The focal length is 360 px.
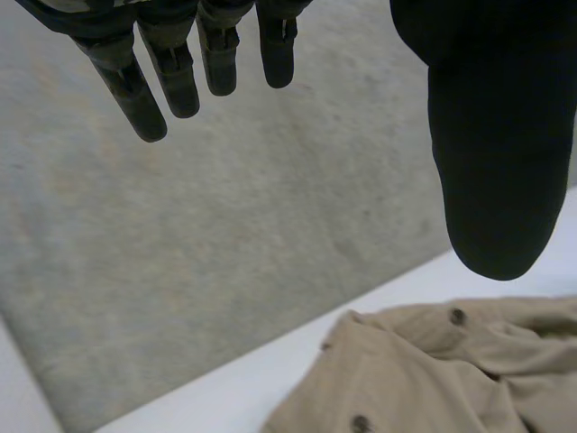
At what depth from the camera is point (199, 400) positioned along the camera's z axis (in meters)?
0.594

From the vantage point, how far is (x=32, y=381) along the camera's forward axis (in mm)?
587

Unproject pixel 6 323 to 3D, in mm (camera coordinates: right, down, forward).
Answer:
(-472, 174, 586)

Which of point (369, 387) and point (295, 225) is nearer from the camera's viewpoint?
point (369, 387)

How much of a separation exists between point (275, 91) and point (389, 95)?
0.236 metres

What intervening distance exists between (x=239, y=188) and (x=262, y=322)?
26.0cm

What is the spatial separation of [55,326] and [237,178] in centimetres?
40.4

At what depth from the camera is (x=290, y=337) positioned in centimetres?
67.3

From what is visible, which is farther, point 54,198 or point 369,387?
point 54,198

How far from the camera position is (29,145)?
0.579 m

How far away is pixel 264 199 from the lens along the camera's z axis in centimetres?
66.8

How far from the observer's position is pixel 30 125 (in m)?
0.578

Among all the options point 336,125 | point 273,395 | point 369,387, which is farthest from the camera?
point 336,125

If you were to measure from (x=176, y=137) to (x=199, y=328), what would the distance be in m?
0.351

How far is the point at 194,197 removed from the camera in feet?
2.097

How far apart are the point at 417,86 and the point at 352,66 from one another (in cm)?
14.8

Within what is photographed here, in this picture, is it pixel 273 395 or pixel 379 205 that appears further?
pixel 379 205

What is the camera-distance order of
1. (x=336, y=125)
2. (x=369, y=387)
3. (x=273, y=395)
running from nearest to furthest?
(x=369, y=387) → (x=273, y=395) → (x=336, y=125)

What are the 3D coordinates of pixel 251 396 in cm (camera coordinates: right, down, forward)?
(-6.1, 28.4, 56.5)

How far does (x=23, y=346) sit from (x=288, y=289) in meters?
0.463

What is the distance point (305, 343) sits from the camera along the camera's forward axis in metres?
0.642

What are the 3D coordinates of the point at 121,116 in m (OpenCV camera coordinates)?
(-0.289, -0.177, 0.606)

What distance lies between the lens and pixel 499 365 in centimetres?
32.1
